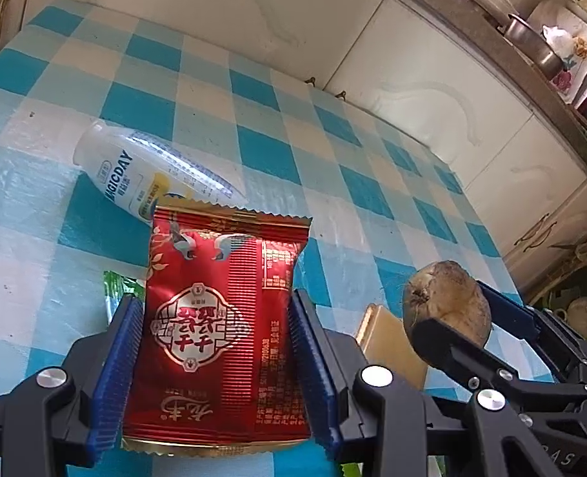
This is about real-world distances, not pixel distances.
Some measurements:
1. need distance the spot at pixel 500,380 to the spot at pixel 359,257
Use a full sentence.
The actual distance between the spot at pixel 500,380 and the spot at pixel 359,257 is close to 177 millimetres.
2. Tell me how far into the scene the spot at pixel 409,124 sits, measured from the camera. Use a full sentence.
The estimated depth of the spot at pixel 409,124 from the camera is 594 millimetres.
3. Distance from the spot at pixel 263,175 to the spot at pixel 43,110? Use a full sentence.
The straight-line distance between the spot at pixel 43,110 and the spot at pixel 263,175 is 170 millimetres.
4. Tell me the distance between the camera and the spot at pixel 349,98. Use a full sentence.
From where the picture was taken, the spot at pixel 349,98 is about 534 millimetres away.
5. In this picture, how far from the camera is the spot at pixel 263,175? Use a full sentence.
The distance between the lens and the spot at pixel 263,175 is 303 millimetres.
